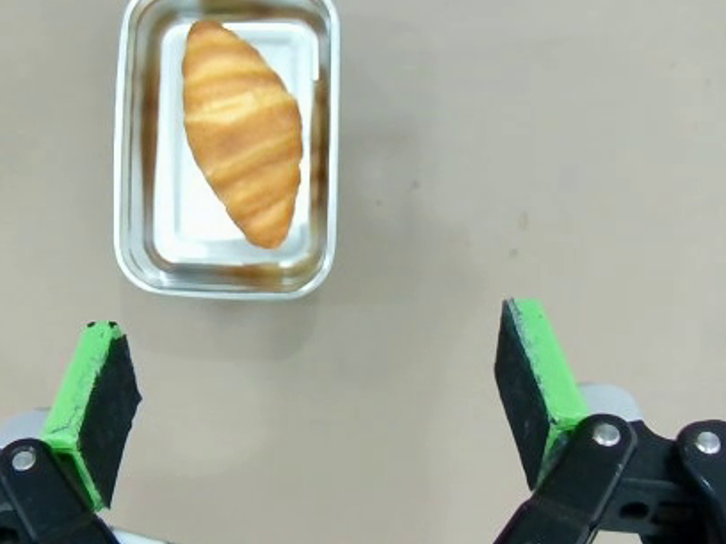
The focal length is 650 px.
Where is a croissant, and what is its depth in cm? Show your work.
Pixel: (241, 114)
Opposite edges: (240, 38), (246, 237)
Size in the image = sqrt((246 - 240)^2 + (237 - 38)^2) = 199 px
Physical size ≈ 12.2 cm
Depth = focal length * physical size / size in the image = 650 * 12.2 / 199 = 39.8 cm
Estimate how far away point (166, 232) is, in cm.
41.6
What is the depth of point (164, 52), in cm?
39.7
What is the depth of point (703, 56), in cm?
41.5
